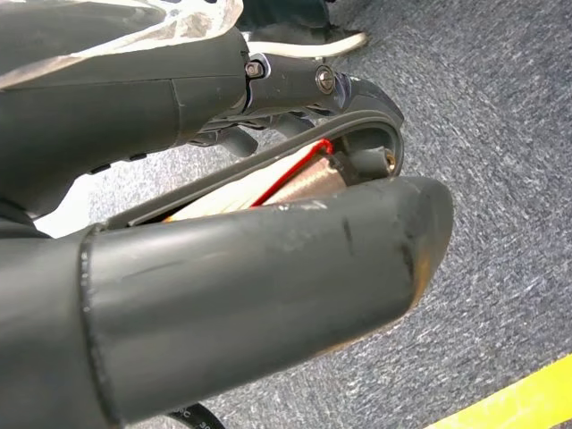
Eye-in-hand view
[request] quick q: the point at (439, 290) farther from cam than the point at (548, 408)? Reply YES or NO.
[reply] YES
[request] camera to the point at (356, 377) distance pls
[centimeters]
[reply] Close to 63.7 cm.
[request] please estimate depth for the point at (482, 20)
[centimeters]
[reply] Roughly 66.8 cm.
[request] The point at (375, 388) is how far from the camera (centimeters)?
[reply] The depth is 61.1 cm.
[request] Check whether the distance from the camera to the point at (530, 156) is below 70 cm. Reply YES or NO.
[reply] YES
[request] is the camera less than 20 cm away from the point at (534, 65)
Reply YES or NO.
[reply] NO
